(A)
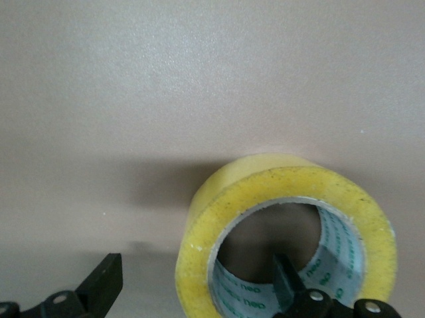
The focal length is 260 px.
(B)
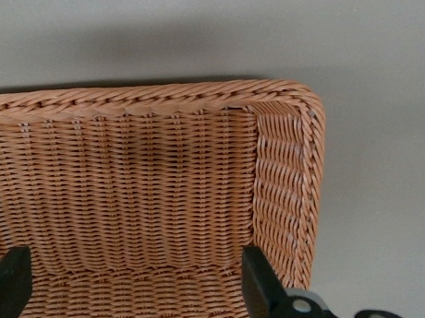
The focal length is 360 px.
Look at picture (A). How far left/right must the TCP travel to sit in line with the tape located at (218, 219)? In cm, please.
1.2cm to the right

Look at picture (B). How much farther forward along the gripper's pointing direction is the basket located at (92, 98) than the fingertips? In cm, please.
8.7cm

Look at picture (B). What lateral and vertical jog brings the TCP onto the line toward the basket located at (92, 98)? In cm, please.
3.6cm to the left, then 6.9cm up

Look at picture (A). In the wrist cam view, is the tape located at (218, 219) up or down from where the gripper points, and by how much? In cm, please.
4.0cm up

